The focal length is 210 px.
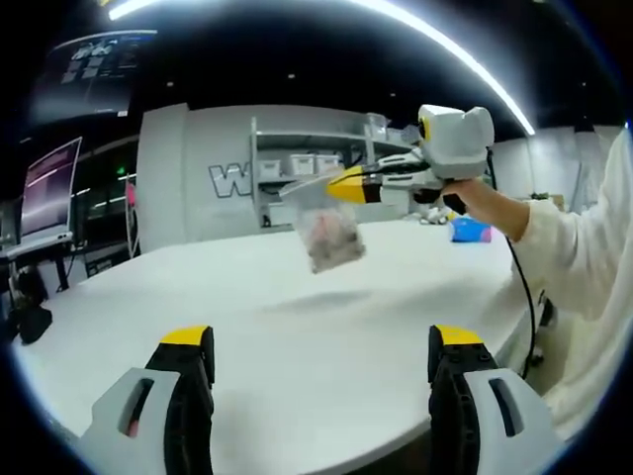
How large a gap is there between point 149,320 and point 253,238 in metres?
0.861

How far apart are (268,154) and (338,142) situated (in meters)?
0.999

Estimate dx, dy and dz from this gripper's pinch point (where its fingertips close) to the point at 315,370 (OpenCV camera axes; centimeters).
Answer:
(-0.1, 4.2, 0.2)

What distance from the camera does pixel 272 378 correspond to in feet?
0.389

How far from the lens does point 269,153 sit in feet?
8.754

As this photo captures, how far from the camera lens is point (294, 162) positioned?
7.451 ft

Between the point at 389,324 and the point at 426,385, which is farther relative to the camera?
the point at 389,324

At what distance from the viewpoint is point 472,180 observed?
18.2 centimetres

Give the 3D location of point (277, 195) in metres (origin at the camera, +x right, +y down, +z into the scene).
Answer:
(-0.600, -0.587, 2.853)

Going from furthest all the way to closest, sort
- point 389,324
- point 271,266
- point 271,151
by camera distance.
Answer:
point 271,151 → point 271,266 → point 389,324

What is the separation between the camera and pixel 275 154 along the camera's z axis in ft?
8.861

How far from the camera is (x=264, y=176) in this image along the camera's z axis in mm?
2339

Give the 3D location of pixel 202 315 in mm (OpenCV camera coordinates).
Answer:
(-142, 92, 212)

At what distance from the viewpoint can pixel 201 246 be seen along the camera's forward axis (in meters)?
0.856

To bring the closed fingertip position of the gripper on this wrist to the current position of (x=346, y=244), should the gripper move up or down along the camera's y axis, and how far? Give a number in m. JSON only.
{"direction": "up", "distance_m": 0.042}

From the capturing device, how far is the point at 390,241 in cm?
63.6

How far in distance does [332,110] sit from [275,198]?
6.112ft

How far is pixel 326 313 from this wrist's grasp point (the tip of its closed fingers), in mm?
98

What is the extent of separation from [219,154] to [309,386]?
9.902 ft

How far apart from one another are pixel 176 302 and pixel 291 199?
0.222 metres

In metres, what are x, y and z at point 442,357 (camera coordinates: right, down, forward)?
(0.055, 0.054, 0.072)

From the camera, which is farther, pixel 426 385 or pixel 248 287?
pixel 248 287

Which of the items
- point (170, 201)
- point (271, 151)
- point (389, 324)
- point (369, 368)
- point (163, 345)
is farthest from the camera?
point (271, 151)

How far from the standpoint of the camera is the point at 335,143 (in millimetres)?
2805

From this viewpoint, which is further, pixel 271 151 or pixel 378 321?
pixel 271 151

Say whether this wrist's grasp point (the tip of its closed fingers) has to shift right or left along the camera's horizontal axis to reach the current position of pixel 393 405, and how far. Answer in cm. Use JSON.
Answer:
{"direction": "right", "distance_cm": 4.4}

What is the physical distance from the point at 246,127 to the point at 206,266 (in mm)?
2842
